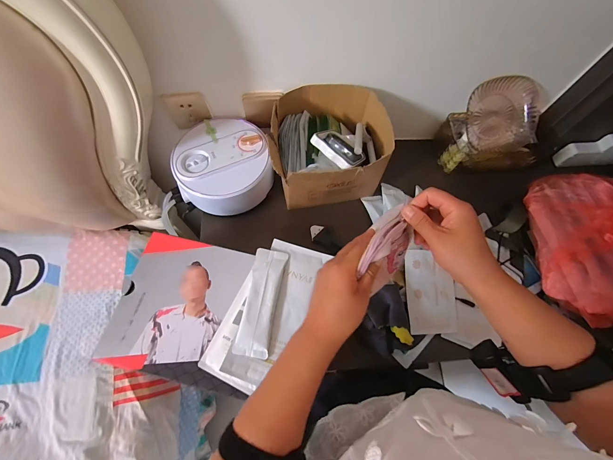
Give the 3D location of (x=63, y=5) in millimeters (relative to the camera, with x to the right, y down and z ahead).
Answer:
(-268, -248, 305)

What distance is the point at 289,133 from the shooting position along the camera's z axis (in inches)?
22.60

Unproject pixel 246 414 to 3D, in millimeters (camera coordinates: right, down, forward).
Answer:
(-59, 181, 275)

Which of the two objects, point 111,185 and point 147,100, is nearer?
point 147,100

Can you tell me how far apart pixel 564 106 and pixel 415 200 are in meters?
0.56

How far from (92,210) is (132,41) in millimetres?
429

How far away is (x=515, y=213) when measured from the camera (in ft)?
1.90

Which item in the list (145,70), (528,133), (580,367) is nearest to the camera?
(580,367)

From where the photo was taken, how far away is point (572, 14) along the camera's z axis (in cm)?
52.8

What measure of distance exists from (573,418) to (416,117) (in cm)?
61.0

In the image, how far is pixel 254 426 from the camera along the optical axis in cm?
26.1

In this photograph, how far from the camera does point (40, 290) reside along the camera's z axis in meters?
0.73

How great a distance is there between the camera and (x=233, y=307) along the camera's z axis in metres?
0.43

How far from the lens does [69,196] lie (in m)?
0.59

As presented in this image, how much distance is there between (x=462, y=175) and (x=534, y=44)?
0.997ft

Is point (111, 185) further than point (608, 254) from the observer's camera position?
Yes

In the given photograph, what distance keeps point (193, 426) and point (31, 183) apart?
0.83 meters

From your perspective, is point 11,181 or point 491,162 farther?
point 491,162

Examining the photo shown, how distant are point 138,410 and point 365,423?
2.034ft

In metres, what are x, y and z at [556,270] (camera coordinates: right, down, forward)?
(0.459, 0.074, 0.515)

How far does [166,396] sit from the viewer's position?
0.76 meters

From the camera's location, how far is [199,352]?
41.0 cm

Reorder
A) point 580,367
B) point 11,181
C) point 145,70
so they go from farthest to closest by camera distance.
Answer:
point 11,181, point 145,70, point 580,367
